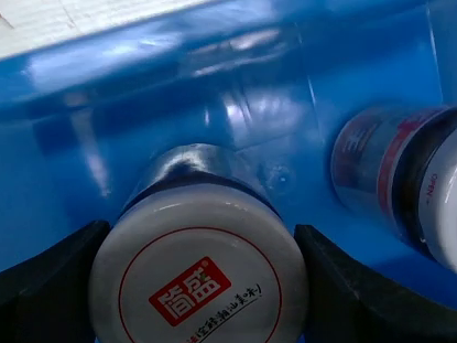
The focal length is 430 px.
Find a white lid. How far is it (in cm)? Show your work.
Position in the image: (199, 293)
Opposite edges: (91, 308), (305, 273)
Apparent span = √((305 − 91)² + (308 − 273)²) = 217 px
Physical span ≈ 5.7 cm
Distance = focal length × physical span / apparent span = 430 × 5.7 / 217 = 11.3 cm
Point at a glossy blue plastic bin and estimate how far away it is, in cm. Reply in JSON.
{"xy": [17, 150], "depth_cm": 20.5}
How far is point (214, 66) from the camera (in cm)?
20.7
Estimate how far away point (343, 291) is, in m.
0.091
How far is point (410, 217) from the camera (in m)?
0.151
